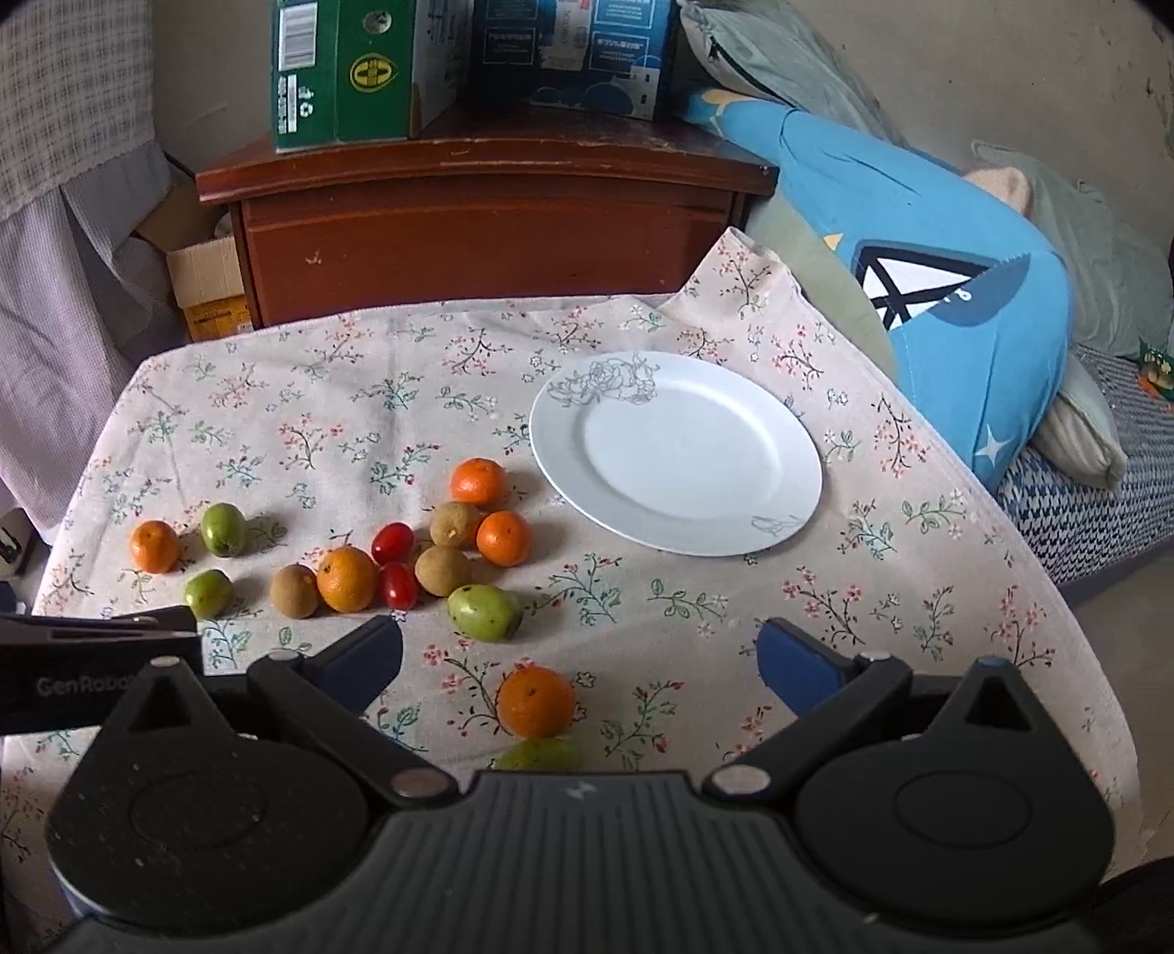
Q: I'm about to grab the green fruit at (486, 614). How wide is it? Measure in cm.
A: 3.6 cm.
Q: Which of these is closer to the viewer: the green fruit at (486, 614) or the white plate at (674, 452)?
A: The green fruit.
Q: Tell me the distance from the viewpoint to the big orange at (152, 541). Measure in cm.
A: 25.1 cm.
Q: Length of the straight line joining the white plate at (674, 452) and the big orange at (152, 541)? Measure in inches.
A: 13.7 in.
